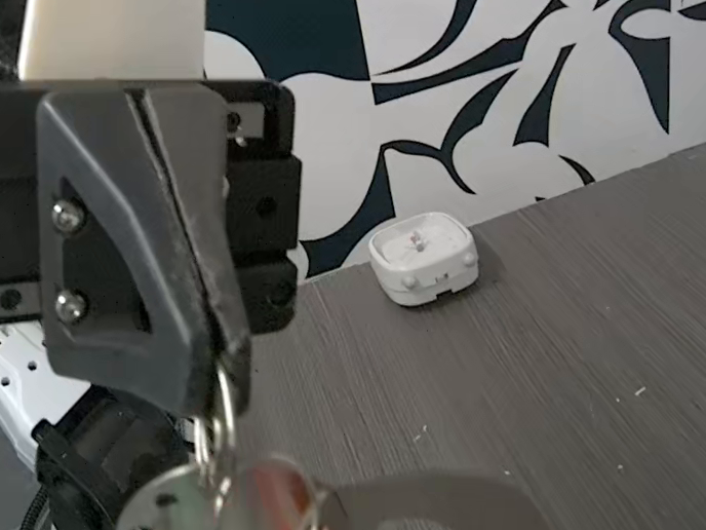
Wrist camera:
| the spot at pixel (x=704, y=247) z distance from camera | 67.3 cm |
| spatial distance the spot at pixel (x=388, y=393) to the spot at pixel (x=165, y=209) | 48.6 cm |
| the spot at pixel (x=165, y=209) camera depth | 13.1 cm |
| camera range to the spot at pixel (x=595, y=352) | 59.9 cm |
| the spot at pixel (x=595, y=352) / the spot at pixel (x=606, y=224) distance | 16.7 cm |
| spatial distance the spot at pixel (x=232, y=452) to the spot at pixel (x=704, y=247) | 64.3 cm |
